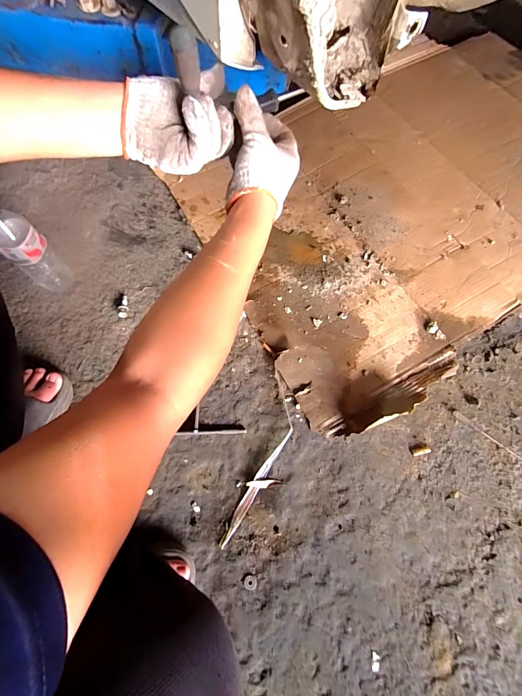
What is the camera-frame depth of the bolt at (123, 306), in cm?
67.1
